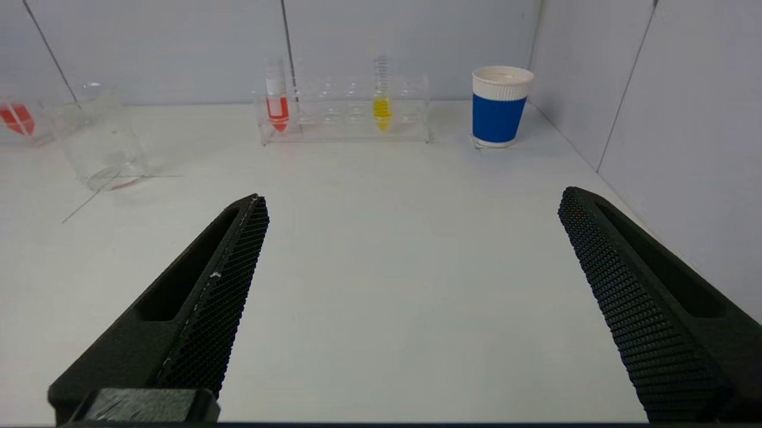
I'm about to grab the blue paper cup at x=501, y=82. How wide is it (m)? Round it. 0.06m
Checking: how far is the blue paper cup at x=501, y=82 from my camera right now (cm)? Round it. 47cm
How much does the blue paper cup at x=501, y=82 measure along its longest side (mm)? 106mm
